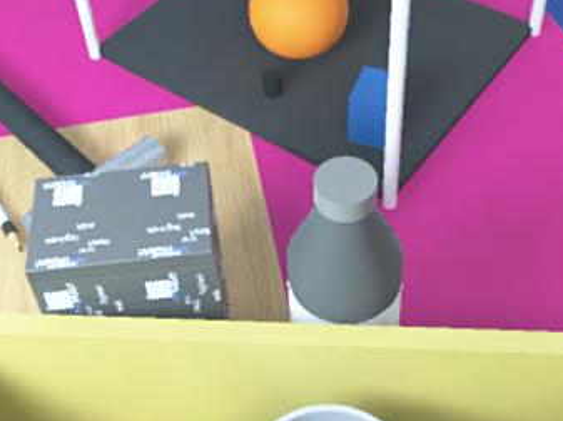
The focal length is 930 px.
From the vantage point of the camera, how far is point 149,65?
766mm

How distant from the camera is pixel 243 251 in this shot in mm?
647

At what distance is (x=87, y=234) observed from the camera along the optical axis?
1.521 ft

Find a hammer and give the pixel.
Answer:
(12, 107)

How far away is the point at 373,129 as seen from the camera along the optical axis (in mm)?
681

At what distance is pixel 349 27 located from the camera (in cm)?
78.7
